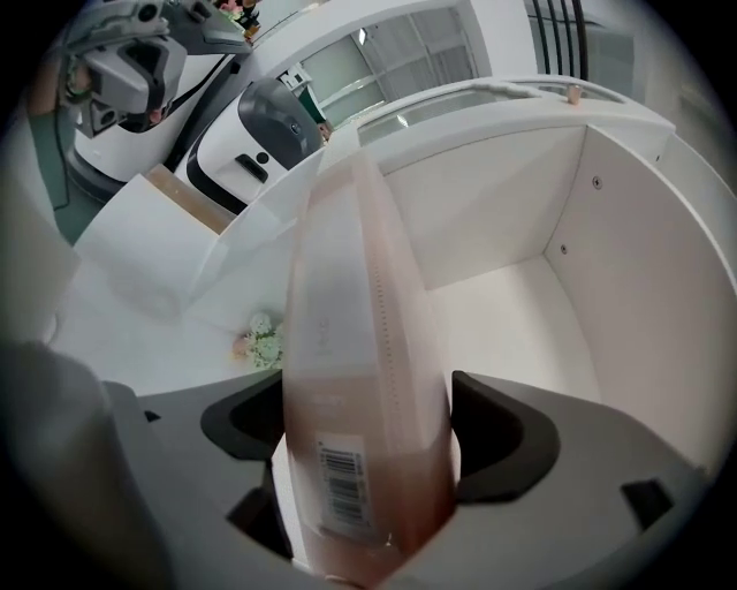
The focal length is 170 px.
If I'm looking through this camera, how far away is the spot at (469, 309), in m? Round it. It's about 0.26 meters away.
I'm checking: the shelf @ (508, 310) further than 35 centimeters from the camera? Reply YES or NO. NO.
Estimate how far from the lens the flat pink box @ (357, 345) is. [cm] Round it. It's 7 centimeters away.
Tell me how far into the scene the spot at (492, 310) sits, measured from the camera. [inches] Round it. Roughly 10 inches.
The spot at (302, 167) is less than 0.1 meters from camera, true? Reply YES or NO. NO.
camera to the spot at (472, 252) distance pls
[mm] Approximately 226 millimeters.
